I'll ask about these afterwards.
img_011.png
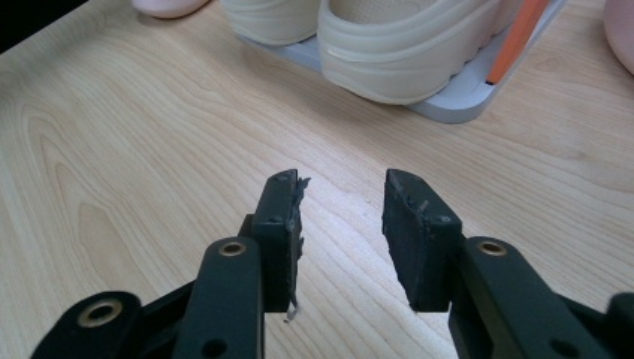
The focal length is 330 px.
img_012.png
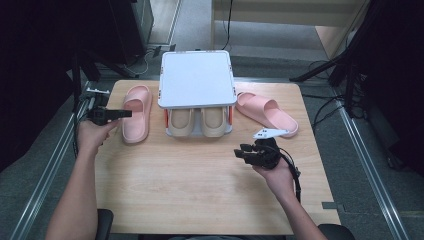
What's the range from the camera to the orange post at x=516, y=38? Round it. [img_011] ~0.18 meters
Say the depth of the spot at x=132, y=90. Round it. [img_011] ~0.30 meters
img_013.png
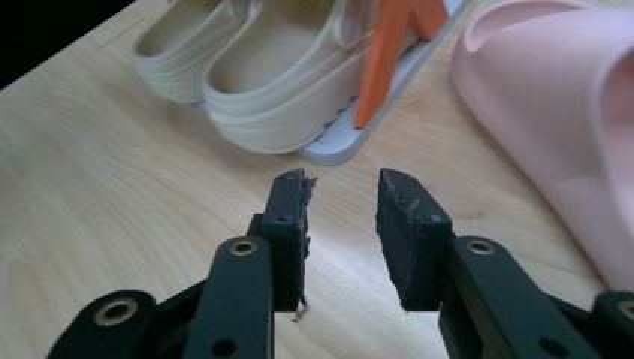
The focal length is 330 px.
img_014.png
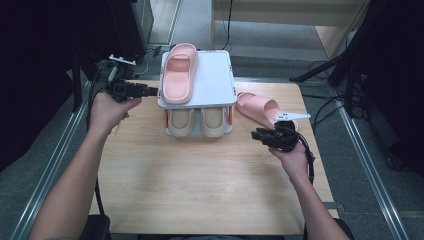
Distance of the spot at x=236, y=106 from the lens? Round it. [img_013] ~0.20 meters
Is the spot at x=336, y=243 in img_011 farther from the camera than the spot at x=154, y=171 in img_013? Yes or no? no
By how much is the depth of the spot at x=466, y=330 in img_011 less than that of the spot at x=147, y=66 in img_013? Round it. 0.20 meters
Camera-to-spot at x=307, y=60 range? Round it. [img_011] ~0.26 meters
